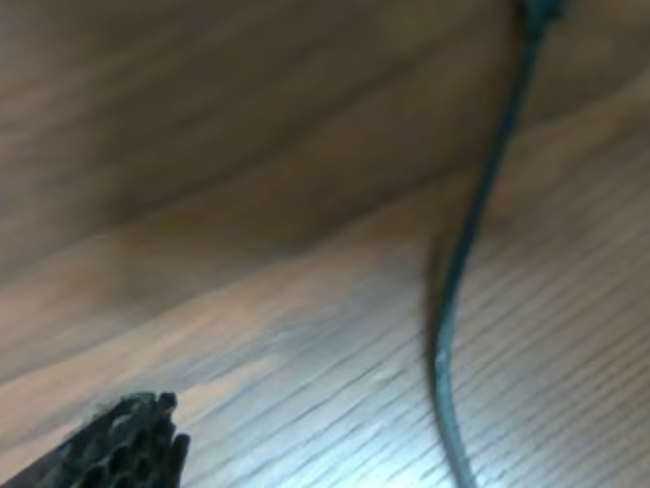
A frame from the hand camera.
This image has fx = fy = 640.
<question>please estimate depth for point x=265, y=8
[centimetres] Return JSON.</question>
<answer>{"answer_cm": 17}</answer>
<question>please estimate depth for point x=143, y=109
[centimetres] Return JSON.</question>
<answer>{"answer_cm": 17}</answer>
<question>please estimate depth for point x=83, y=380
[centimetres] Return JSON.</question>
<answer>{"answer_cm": 17}</answer>
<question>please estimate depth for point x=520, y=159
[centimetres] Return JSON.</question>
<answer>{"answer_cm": 17}</answer>
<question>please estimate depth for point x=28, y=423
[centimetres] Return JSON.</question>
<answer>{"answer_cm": 17}</answer>
